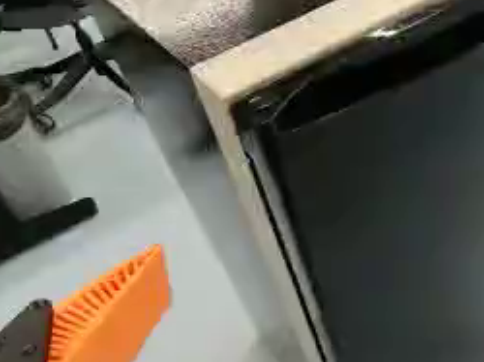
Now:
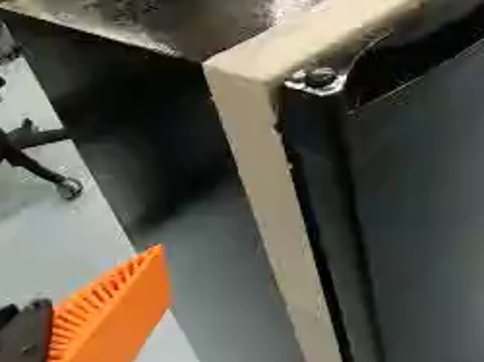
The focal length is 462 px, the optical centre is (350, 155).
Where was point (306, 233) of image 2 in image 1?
[265, 208]
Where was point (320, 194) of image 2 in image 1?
[267, 185]
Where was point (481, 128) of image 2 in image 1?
[435, 138]
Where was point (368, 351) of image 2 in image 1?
[313, 303]
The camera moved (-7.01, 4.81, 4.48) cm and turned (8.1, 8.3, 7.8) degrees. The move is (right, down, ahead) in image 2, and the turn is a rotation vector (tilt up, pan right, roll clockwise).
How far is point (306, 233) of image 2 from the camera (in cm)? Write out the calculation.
Same point in image 1: (265, 208)
Lens distortion: small
Without the rotation = (265, 208) rotated by (-8.1, -8.3, -7.8) degrees = (203, 296)
Disparity in x = 203 − 306 = -103 px
Pixels from centre = 203 − 350 = -147 px
Depth = (focal length × move right − pixels from centre × move ahead) ÷ disparity = (462 × (-7.01) − (-147) × 4.48) ÷ (-103) = (-3238.62 − (-658.56)) ÷ (-103) = -2580.06 ÷ (-103) = 25.0 cm
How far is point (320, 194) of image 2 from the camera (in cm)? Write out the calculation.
Same point in image 1: (267, 185)
Lens distortion: small
Without the rotation = (267, 185) rotated by (-8.1, -8.3, -7.8) degrees = (203, 270)
Disparity in x = 203 − 320 = -117 px
Pixels from centre = 203 − 350 = -147 px
Depth = (focal length × move right − pixels from centre × move ahead) ÷ disparity = (462 × (-7.01) − (-147) × 4.48) ÷ (-117) = (-3238.62 − (-658.56)) ÷ (-117) = -2580.06 ÷ (-117) = 22.1 cm
